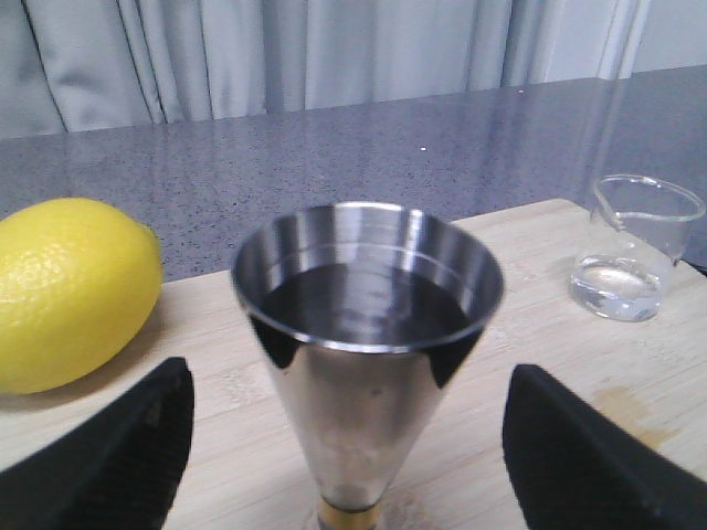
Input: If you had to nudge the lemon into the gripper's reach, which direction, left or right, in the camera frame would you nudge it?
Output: Right
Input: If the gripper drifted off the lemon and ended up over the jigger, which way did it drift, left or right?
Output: Right
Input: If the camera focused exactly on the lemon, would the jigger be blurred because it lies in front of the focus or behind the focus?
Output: In front of the focus
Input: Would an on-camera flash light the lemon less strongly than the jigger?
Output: Yes
